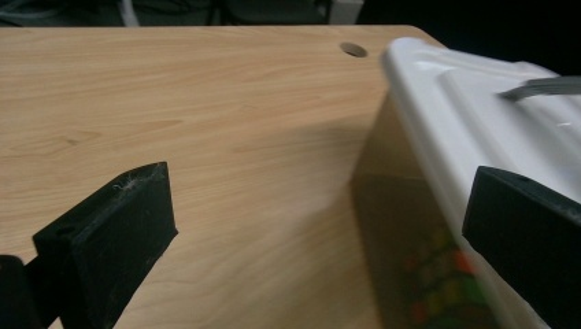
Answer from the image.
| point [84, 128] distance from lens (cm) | 27.0 |
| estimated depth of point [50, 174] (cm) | 23.3 |
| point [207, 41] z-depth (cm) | 41.8 |
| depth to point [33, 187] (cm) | 22.3 |
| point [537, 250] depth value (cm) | 6.7 |
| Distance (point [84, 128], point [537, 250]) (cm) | 32.3 |
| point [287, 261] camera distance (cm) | 22.9 |
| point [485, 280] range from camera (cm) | 10.9 |
